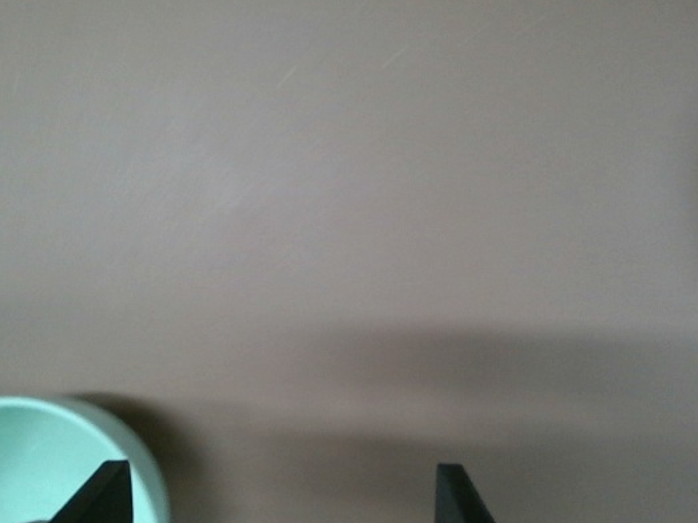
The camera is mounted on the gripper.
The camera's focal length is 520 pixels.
(1) Estimate depth: point (x=246, y=309).
Solution: 28.1 centimeters.
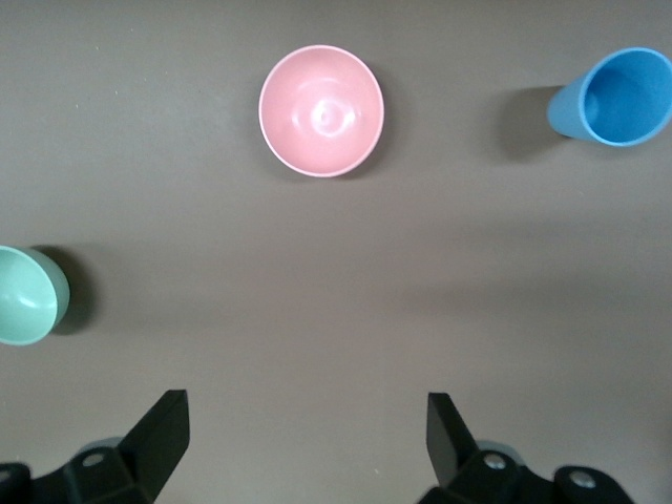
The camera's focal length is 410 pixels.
(2) Estimate depth: point (x=244, y=238).
Solution: 53.3 centimeters.
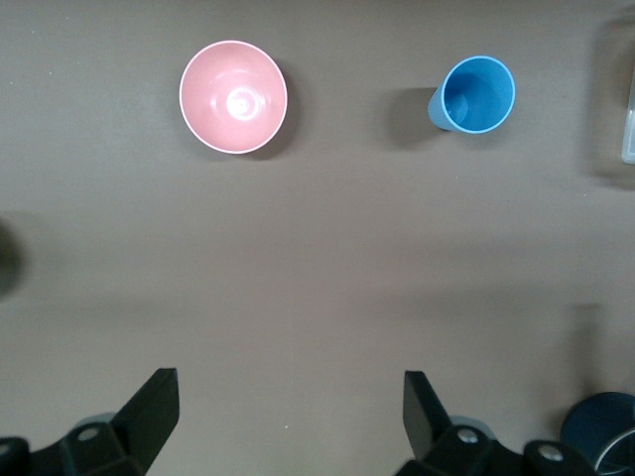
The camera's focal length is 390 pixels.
(3) Estimate depth: point (x=55, y=79).
Solution: 52.5 centimeters.
